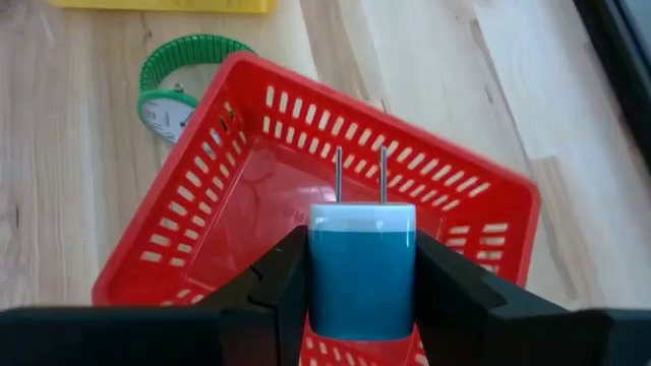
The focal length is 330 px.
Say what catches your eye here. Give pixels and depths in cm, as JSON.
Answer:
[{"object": "red basket", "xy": [245, 193], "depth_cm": 17.9}, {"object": "small plug-in charger", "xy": [363, 265], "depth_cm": 8.1}]

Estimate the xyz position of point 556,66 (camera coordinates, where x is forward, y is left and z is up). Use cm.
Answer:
(24.7, -17.6, 8.9)

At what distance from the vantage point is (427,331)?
0.272ft

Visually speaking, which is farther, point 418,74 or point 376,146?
point 418,74

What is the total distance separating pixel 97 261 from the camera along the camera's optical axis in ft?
0.531

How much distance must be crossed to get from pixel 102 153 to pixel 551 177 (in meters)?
0.277

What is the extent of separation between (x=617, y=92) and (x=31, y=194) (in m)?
0.387

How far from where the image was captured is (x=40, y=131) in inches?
6.79

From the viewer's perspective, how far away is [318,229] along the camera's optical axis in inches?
3.31

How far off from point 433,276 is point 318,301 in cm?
2.9

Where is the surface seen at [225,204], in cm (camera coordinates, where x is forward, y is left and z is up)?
(17.5, 5.3, -1.1)

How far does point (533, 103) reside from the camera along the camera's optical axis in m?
0.234

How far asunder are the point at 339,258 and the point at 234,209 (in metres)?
0.108

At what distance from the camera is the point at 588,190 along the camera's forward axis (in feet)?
0.734

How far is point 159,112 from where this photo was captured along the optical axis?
0.163 meters

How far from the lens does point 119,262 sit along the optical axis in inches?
4.43

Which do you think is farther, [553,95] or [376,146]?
[553,95]

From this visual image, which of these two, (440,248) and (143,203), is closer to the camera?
(440,248)
